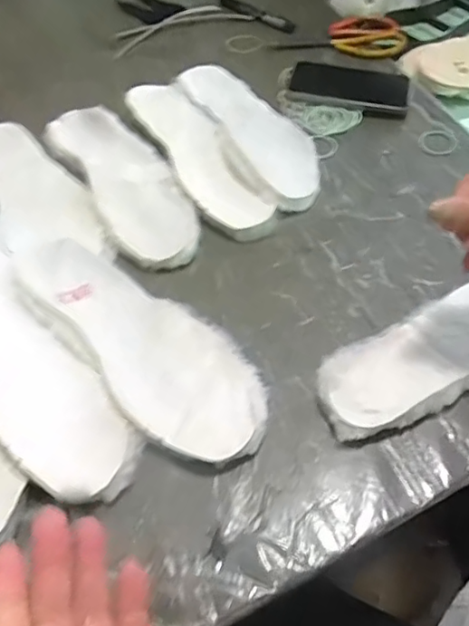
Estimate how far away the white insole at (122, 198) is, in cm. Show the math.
Opposite edges: (75, 110), (181, 266)
Actual size ≈ 20.3 cm
Size in pixels = √((181 - 75)² + (266 - 110)²) = 189 px
Focal length ≈ 580 px
Depth = focal length · actual size / size in pixels = 580 · 20.3 / 189 = 62.3 cm
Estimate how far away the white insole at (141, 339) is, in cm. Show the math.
Opposite edges: (39, 242), (252, 454)
Actual size ≈ 25.5 cm
Size in pixels = √((252 - 39)² + (454 - 242)²) = 301 px
Depth = focal length · actual size / size in pixels = 580 · 25.5 / 301 = 49.1 cm
